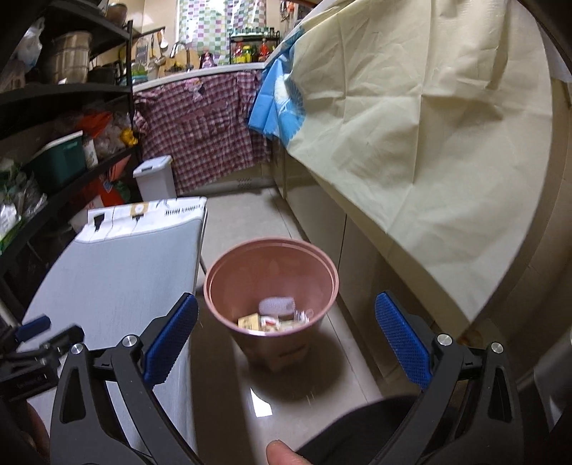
Q: Estimate the camera's range to the spot at (254, 147). (Unit: cm)
A: 121.7 cm
Q: Estimate how far from the lens the spot at (104, 220) is. (Unit: cm)
A: 50.1 cm
Q: Depth reading at the spot at (236, 50)? (Unit: cm)
A: 121.8 cm
Q: i need the depth for the spot at (419, 344)
(Unit: cm)
A: 6.3 cm
Q: Find the distance between the spot at (104, 220) and the spot at (236, 50). (Unit: cm)
A: 155.5 cm
Q: Is the spot at (312, 397) less than 75 cm away from where the picture was taken? Answer yes or no.
A: yes
Q: Which is nearer to us in this shot, the spot at (318, 319) or the spot at (257, 163)?
A: the spot at (318, 319)
Q: How long would a straight line from the spot at (254, 147) to the spot at (312, 397) be? (Unit: cm)
A: 123.0 cm
